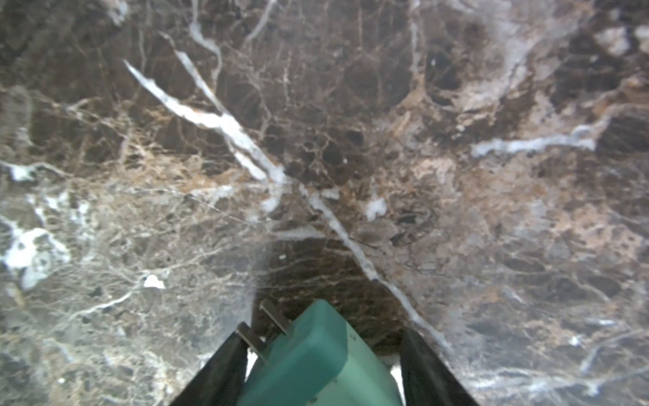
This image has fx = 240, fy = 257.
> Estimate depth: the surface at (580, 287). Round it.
Roughly 3 in.
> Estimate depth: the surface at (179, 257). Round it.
Roughly 4 in.
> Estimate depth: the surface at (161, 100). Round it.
Roughly 4 in.
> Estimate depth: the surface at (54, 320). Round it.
Roughly 4 in.
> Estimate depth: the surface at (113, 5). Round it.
Roughly 4 in.
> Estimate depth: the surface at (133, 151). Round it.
Roughly 4 in.
